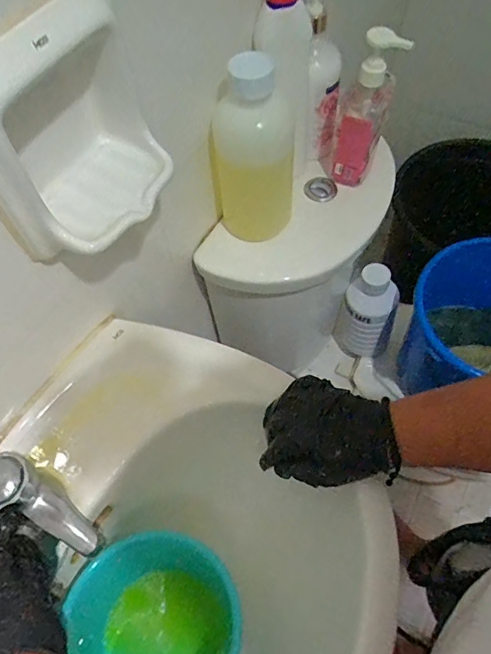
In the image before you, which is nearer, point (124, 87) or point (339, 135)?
point (124, 87)

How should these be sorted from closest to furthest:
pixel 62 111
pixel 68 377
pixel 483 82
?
pixel 62 111, pixel 68 377, pixel 483 82

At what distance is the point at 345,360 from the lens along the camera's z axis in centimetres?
97.3

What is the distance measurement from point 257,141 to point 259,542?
44.9cm

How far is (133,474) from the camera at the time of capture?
0.463 m

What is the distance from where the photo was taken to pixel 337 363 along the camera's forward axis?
38.47 inches

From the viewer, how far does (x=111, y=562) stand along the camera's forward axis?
408 mm

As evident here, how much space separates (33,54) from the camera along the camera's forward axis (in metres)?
0.288

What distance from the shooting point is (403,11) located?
0.551 meters

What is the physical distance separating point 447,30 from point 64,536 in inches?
24.95

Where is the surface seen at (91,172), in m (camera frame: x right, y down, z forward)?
(-0.132, -0.133, 0.394)

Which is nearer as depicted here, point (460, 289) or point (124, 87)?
point (124, 87)

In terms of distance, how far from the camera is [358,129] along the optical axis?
0.629m

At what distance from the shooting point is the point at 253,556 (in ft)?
1.569

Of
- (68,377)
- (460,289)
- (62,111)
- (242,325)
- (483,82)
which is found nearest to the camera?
(62,111)

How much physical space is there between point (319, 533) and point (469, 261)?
0.540 m

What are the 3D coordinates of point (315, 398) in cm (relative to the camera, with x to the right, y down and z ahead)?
(6.5, 6.6, 42.4)

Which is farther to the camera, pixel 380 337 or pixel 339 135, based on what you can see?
pixel 380 337

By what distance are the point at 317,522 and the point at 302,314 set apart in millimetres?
545

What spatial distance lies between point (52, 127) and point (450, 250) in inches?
25.59

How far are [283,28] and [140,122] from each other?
0.841 feet

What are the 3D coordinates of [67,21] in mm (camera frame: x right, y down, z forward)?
(-114, -195, 292)

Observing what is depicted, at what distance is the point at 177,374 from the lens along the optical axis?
48.7cm
